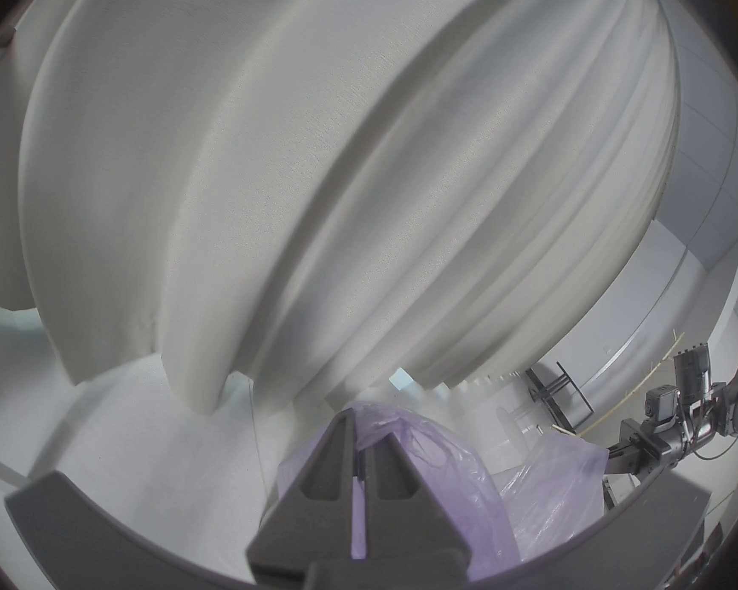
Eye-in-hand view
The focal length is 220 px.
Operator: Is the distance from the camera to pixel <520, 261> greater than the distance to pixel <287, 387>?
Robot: yes
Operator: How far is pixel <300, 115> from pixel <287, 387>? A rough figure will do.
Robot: 34 centimetres
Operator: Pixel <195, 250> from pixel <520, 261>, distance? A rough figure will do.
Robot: 56 centimetres
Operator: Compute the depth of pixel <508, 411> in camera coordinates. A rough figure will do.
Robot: 108 centimetres
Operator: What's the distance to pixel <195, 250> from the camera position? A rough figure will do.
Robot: 16 centimetres
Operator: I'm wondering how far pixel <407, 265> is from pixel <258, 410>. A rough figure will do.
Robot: 35 centimetres
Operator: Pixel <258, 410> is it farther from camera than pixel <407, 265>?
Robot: yes
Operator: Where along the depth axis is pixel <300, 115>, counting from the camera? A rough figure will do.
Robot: 12 centimetres
